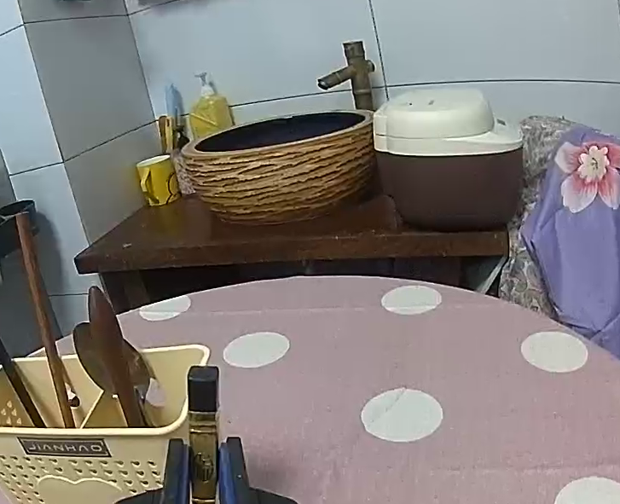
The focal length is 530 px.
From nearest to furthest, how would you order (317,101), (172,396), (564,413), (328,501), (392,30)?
1. (172,396)
2. (328,501)
3. (564,413)
4. (392,30)
5. (317,101)

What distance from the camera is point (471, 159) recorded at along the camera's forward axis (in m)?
0.706

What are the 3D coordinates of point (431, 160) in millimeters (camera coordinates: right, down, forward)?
(173, -129, 721)

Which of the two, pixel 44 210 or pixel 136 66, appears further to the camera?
pixel 136 66

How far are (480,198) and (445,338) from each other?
0.294 m

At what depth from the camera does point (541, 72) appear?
107.3 centimetres

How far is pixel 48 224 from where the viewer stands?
3.327ft

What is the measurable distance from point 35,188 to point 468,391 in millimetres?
928

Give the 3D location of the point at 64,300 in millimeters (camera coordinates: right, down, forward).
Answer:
(-552, 102, 1091)

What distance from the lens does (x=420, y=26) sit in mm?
1092

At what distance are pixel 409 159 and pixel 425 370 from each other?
35.3 centimetres

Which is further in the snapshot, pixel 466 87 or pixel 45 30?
pixel 466 87

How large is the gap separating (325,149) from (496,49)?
0.550 m

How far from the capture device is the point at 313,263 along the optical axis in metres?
0.872

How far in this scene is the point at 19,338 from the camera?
991 millimetres

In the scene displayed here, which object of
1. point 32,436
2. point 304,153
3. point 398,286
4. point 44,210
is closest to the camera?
point 32,436

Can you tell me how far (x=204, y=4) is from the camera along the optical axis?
3.799 feet

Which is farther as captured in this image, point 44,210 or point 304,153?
point 44,210

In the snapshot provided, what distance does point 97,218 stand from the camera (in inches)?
41.15

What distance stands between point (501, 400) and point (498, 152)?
1.304ft

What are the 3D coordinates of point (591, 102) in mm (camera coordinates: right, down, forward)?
(668, -360, 1069)

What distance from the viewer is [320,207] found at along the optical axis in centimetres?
90.2

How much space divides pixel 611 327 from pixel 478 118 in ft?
1.142
